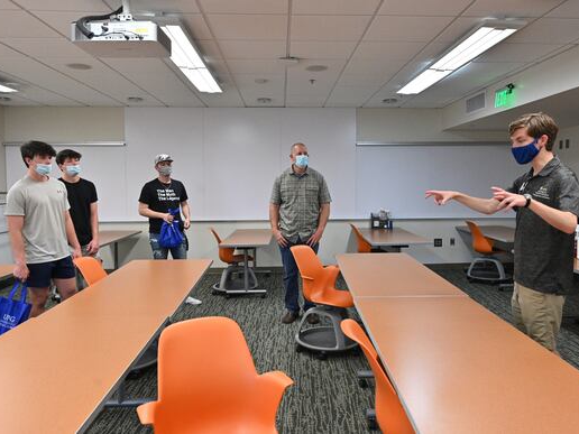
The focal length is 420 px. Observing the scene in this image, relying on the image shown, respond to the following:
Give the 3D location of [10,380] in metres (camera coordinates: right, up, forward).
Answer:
(-0.96, -0.56, 1.48)

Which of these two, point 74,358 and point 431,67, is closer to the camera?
point 74,358

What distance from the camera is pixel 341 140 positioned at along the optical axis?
263 inches

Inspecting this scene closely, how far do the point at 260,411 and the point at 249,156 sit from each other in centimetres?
534

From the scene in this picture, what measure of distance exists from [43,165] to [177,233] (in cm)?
168

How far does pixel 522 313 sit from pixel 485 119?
4.09 metres

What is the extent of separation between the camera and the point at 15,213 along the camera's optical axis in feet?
9.37

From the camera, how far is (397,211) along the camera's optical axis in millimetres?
6843

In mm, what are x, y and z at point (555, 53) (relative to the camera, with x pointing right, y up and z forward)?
(2407, 1480, 3700)

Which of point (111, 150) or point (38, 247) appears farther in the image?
point (111, 150)

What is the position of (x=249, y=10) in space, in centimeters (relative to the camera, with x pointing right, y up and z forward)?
(-27, 141, 288)

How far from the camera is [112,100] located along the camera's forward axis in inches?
238

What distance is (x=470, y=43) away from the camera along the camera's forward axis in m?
3.40

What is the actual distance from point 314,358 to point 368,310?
1.41m

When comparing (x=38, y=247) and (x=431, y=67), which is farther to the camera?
(x=431, y=67)

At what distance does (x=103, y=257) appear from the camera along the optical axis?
678 centimetres

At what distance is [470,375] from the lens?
1.45 metres

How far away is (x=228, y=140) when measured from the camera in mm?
6698

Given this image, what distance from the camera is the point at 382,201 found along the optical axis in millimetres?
6810

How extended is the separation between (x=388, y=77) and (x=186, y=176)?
352 cm

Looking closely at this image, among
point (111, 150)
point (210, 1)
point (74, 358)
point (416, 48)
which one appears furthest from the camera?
point (111, 150)

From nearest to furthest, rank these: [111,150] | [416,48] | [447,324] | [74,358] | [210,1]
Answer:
1. [74,358]
2. [447,324]
3. [210,1]
4. [416,48]
5. [111,150]

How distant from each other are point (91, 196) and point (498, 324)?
3569 millimetres
